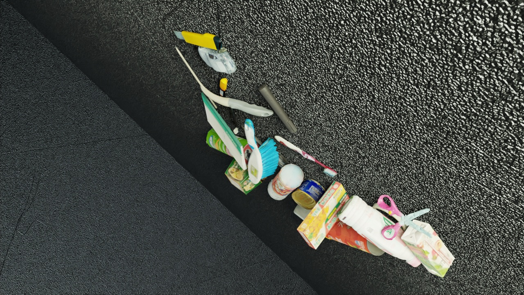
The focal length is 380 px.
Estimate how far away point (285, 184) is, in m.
1.089
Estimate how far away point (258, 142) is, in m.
1.094
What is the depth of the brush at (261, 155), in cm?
98.5
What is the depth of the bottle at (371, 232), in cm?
83.5
